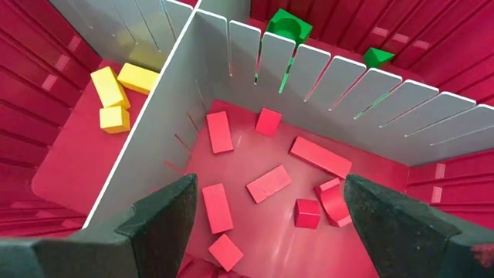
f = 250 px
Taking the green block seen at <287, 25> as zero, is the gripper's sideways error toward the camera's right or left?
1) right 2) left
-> 2)
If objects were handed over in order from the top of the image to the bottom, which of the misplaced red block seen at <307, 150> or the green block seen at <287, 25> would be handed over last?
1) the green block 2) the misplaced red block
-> 2)
